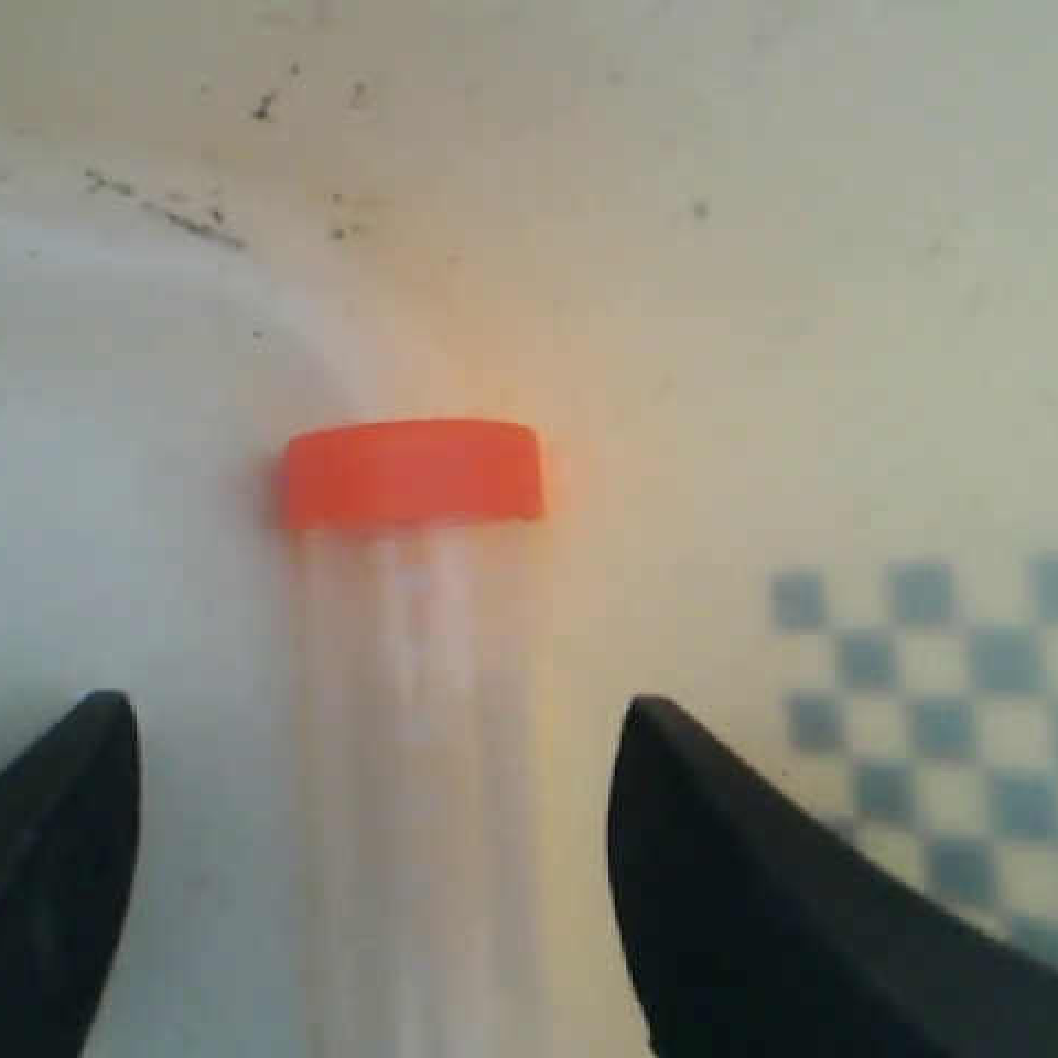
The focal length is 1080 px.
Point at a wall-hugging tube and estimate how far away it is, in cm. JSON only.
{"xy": [426, 677], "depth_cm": 14.0}
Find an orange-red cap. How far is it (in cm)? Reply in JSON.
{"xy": [378, 474], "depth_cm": 12.6}
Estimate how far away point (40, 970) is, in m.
0.086
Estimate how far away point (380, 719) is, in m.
0.139
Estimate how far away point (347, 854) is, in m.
0.136
